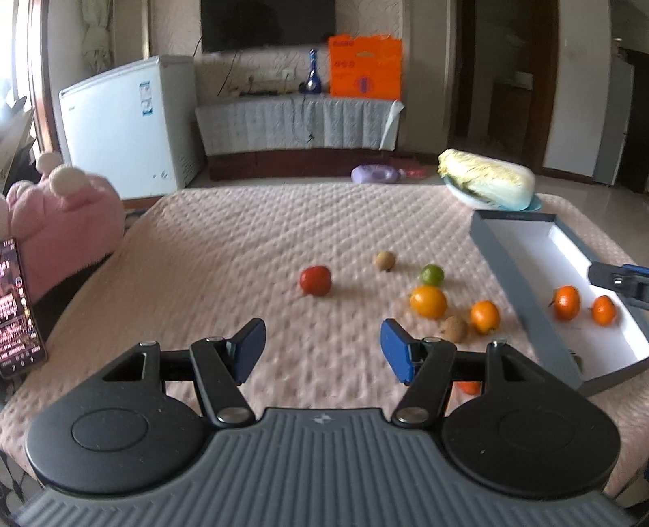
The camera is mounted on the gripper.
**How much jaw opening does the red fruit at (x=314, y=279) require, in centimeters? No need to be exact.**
3 centimeters

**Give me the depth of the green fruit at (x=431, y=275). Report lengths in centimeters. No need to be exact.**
32 centimeters, roughly.

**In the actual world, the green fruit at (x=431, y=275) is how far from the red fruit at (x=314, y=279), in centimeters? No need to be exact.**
About 13 centimeters, straight-line.

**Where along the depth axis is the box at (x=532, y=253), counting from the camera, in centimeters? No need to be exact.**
The camera is 38 centimeters from the box at (x=532, y=253).

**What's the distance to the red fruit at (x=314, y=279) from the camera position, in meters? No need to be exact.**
Estimated at 0.31 meters.

